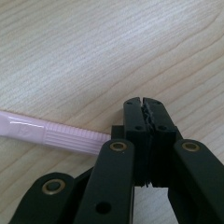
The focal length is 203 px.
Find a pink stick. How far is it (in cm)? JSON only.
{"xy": [11, 127], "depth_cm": 10.3}
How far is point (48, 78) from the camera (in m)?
0.105
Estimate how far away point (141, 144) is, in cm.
7.7
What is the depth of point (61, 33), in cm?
10.6
